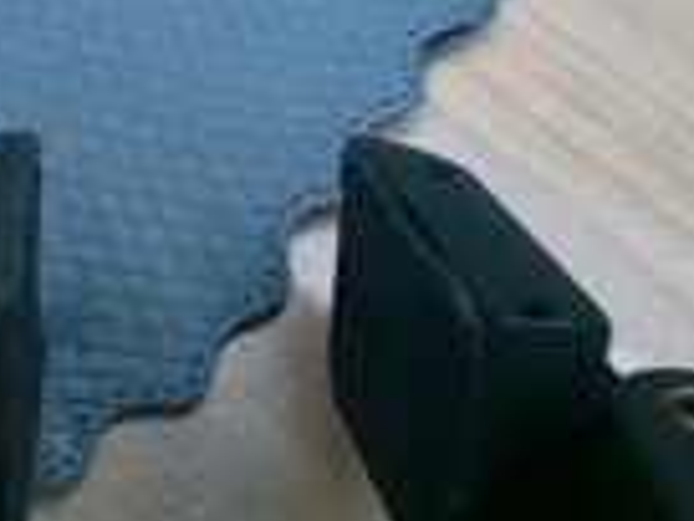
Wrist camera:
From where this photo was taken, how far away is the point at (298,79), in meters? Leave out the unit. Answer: 0.117
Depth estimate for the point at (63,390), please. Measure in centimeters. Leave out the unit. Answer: 10.4
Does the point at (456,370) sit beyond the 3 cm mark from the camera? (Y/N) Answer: Y.
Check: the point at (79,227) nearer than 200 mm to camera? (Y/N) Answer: Y.
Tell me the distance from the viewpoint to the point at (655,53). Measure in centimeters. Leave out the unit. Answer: 13.8
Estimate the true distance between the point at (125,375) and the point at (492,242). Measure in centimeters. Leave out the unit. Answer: 4.4
